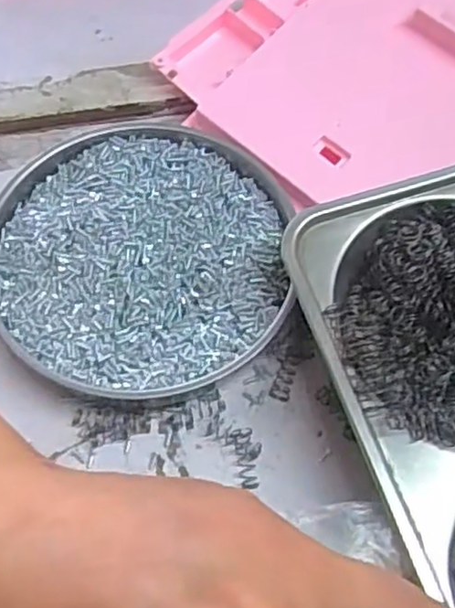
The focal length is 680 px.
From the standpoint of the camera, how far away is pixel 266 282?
29.6 centimetres

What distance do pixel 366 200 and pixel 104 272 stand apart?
115 mm

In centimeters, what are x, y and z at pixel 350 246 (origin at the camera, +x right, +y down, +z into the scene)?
(4.9, -2.3, 27.2)

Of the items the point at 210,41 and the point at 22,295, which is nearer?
the point at 22,295

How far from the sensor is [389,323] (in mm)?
263

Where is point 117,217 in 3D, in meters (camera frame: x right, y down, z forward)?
(-0.050, -0.039, 0.303)

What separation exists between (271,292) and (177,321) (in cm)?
4.2

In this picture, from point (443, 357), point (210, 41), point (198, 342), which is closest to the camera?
point (443, 357)

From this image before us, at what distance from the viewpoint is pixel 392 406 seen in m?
0.246

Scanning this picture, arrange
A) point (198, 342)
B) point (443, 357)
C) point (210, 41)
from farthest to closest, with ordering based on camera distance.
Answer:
point (210, 41), point (198, 342), point (443, 357)

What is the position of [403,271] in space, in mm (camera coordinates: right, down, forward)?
(69, -13, 269)

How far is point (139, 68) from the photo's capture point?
36.0cm

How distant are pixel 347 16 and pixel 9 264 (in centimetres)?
20.7

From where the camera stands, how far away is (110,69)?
361mm

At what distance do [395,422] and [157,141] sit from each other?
6.66 inches

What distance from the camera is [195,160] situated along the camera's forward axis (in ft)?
1.054

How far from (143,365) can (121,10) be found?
0.228 metres

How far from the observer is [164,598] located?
14.9 centimetres

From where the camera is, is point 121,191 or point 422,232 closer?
point 422,232

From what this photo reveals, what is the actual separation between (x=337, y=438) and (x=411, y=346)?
1.98 inches

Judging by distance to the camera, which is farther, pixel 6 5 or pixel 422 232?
pixel 6 5

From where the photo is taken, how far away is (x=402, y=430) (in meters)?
0.241

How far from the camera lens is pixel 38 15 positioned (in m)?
0.381
